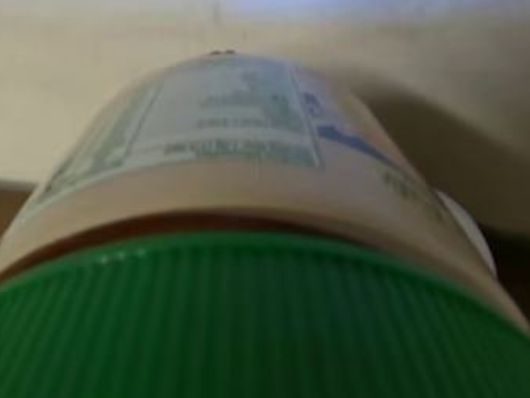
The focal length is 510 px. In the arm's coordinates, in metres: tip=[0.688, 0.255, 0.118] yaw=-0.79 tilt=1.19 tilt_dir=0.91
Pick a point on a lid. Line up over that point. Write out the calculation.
Lid: at (251, 330)
Going straight down, the gripper lands at: (220, 331)
Offset right in the picture ≈ 0.018 m
Offset up in the picture ≈ -0.020 m
Picture right, in the arm's axes = (cos(yaw), sin(yaw)) = (cos(-0.79), sin(-0.79)) = (0.704, -0.710)
Picture up, in the arm's axes = (-sin(yaw), cos(yaw)) = (0.710, 0.704)
Move = offset right × picture right + offset up × picture up = 0.018 × (0.704, -0.710) + (-0.020) × (0.710, 0.704) = (-0.002, -0.027) m
Target = tip + move = (0.688, 0.255) + (-0.002, -0.027) = (0.686, 0.228) m
Distance to move = √((-0.002)² + (-0.027)²) = 0.027 m
Lined up before the move (within 0.02 m)? 0.027 ≥ 0.02, so no
